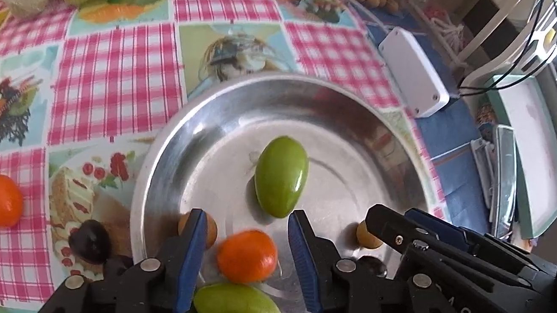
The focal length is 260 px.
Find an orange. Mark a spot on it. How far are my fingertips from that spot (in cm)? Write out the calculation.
Where the fingertips would meet: pixel (244, 215), depth ≈ 13.1 cm
Orange: pixel (248, 255), depth ≈ 14.4 cm
Forward = object depth - fingertip depth = 14.4 - 13.1 = 1.3 cm
Right of the fingertips ≈ 0.2 cm
Down from the fingertips ≈ 2.9 cm
Distance = √(forward² + right² + down²) = √(1.3² + 0.2² + 2.9²) = 3.2 cm
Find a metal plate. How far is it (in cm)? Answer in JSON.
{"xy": [201, 159], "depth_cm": 19.1}
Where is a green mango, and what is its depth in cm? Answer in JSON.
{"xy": [236, 312], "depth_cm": 12.9}
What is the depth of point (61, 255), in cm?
14.3
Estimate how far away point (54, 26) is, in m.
0.215
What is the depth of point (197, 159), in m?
0.188
